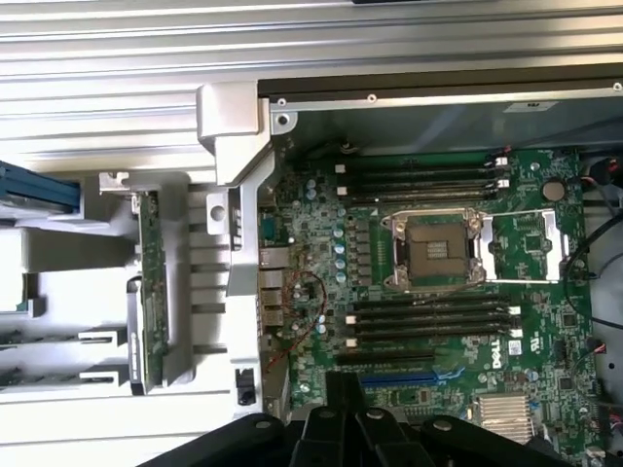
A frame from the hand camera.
Prompt: The board at 311,244 is how far from the ram at 149,281? In centimetres, please.
Response: 14.5 cm

Prompt: Does the board at 311,244 lie beyond 80 cm of the camera? Reply YES or NO.
Response: NO

Prompt: Is it the case that the ram at 149,281 lies farther from the camera than the surface at 396,211? Reply YES or NO.
Response: NO

Prompt: Could you estimate how far the surface at 91,51 is from the camera? In centimetres, please.
Response: Roughly 39.0 cm.

Prompt: distance from camera to the surface at 270,312? In centimetres, please.
Response: Depth: 34.3 cm.

Prompt: Give me the depth of the surface at 104,86. In centimetres, please.
Response: 38.9 cm, roughly.

